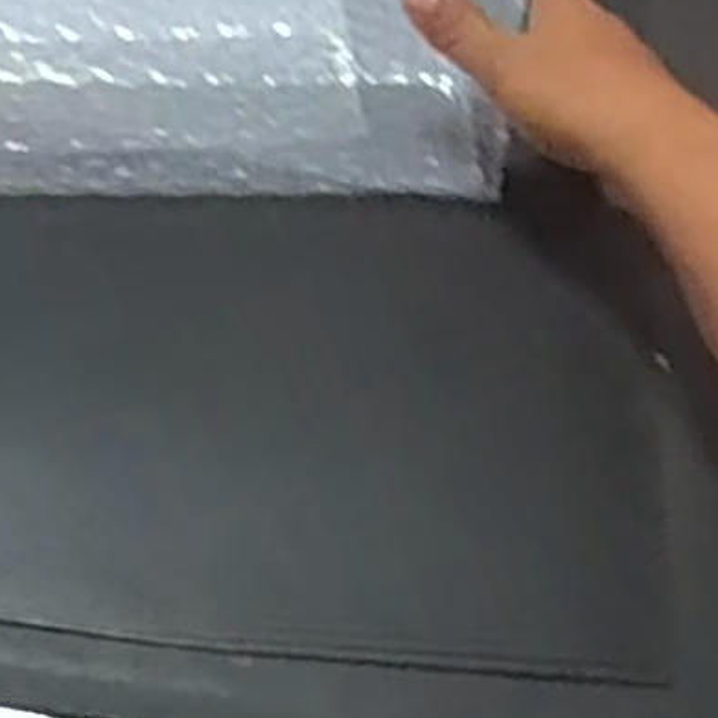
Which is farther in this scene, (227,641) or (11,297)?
(11,297)

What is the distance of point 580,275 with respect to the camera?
46.1 cm

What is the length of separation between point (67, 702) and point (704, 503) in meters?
0.221

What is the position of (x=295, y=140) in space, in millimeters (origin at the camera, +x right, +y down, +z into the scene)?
(-25, -87, 472)

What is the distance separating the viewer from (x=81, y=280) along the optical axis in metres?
0.447

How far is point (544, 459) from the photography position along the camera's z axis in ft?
1.410

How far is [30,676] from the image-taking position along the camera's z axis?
37.6 cm

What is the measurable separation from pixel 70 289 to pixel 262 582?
134mm

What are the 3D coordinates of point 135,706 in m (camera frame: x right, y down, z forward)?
(-0.068, 0.105, 0.374)

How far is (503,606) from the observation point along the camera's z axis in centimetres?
40.2

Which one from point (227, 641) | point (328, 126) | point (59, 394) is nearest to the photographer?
point (227, 641)

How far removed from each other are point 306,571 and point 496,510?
0.070 metres

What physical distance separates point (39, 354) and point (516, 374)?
0.173 metres

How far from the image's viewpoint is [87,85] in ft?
1.564

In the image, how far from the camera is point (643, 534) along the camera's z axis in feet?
1.377

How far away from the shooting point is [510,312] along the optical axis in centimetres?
45.2

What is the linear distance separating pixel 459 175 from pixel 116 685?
230 mm

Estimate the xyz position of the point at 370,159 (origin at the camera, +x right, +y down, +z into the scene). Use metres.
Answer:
(0.005, -0.079, 0.473)

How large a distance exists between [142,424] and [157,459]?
1.5 cm

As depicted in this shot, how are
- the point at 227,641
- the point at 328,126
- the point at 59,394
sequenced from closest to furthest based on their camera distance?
the point at 227,641, the point at 59,394, the point at 328,126

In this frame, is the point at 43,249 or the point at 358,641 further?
the point at 43,249

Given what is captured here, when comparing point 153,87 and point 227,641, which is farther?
point 153,87

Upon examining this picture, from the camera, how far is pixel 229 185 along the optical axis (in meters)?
0.466
